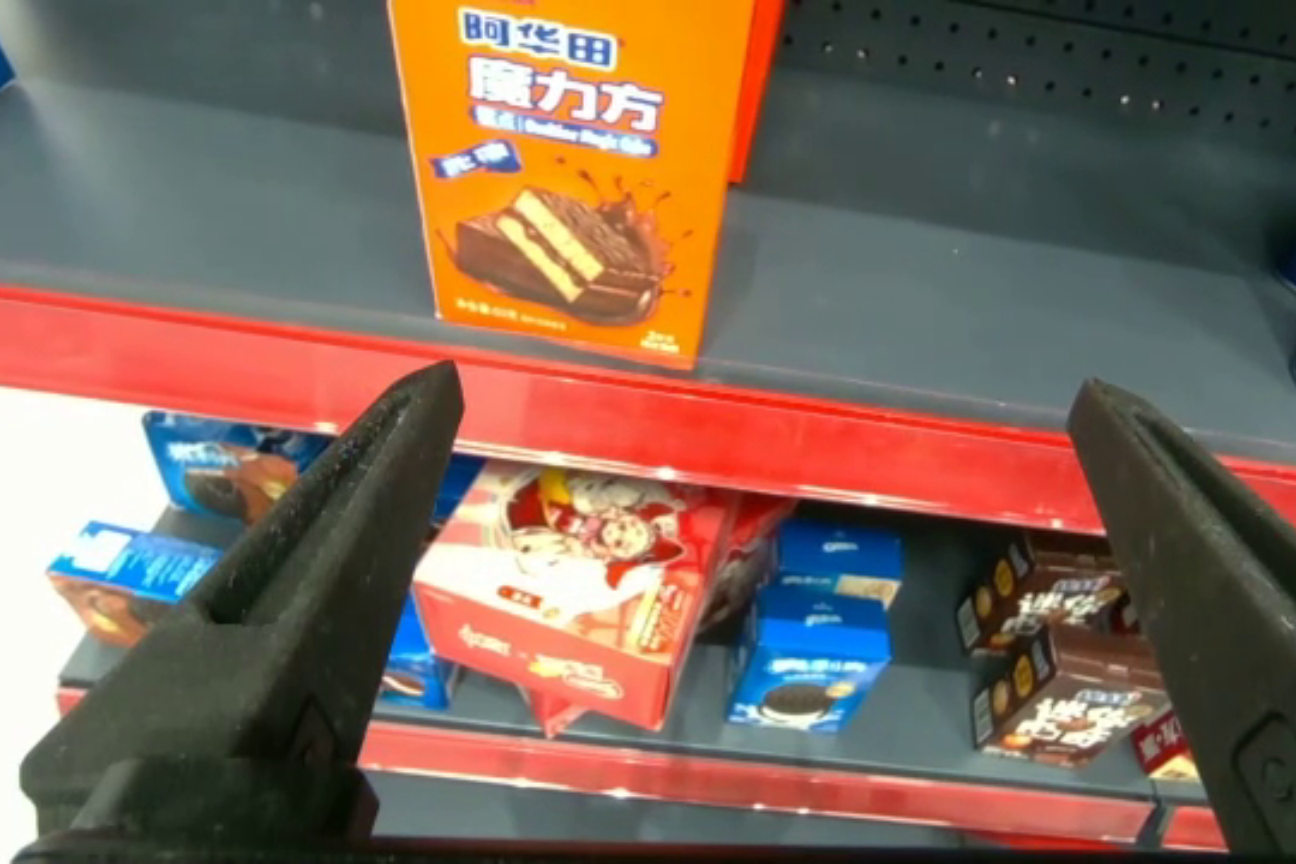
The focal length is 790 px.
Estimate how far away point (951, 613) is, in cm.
70.9
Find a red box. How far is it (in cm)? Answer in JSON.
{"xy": [567, 565], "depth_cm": 44.1}
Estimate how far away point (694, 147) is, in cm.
23.1
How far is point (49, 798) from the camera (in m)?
0.064
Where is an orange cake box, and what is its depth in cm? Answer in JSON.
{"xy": [572, 94], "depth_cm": 22.5}
